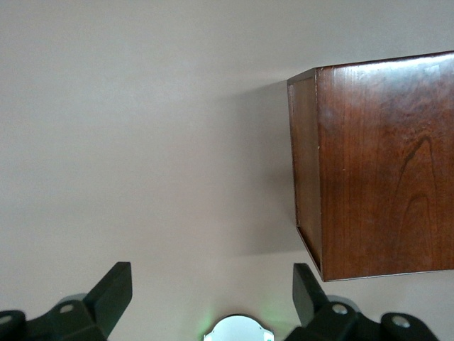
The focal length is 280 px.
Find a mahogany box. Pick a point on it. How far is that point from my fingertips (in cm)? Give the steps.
Where the fingertips would meet: pixel (211, 277), depth ≈ 16.4 cm
Mahogany box: pixel (372, 122), depth ≈ 39.8 cm
Forward = object depth − fingertip depth = 39.8 − 16.4 = 23.4 cm
Right of the fingertips ≈ 22.0 cm
Down from the fingertips ≈ -13.7 cm
Straight-line distance = √(forward² + right² + down²) = √(23.4² + 22.0² + (-13.7)²) = 34.9 cm
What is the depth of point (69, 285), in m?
0.724
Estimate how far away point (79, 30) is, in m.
0.576
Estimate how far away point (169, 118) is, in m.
0.615
